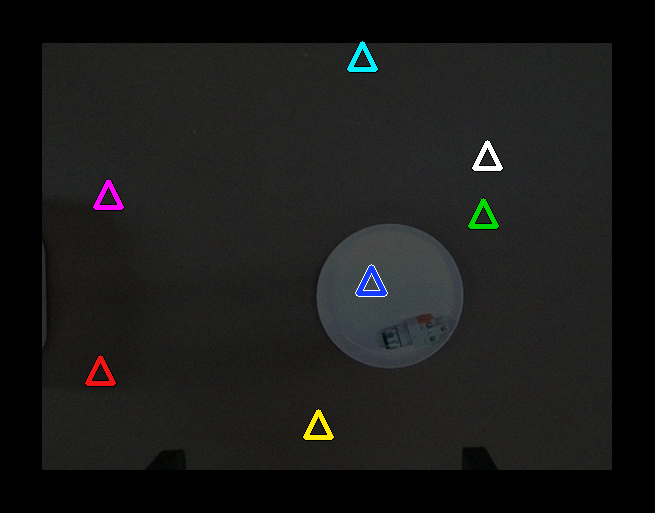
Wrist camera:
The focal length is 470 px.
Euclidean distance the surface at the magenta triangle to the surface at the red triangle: 24 centimetres
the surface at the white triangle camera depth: 57 centimetres
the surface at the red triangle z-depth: 65 centimetres
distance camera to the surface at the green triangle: 58 centimetres
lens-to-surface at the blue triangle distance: 60 centimetres
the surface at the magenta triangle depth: 62 centimetres
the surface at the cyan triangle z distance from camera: 58 centimetres
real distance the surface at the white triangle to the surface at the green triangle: 7 centimetres
